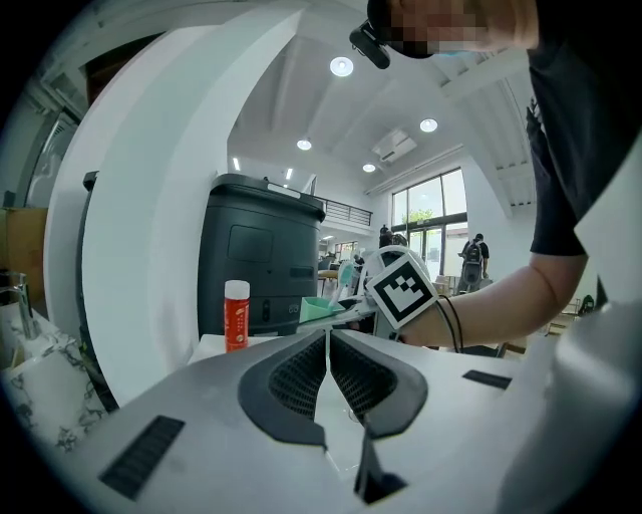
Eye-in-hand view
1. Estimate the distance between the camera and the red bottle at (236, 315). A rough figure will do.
0.3 m
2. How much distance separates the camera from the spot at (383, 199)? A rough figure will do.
6.8 m
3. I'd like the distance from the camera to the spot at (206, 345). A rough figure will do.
0.3 m
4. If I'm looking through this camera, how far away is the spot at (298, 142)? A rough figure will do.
4.8 m
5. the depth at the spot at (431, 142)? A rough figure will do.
3.8 m
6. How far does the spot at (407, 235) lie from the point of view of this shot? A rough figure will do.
5.8 m
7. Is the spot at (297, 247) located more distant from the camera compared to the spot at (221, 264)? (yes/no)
yes
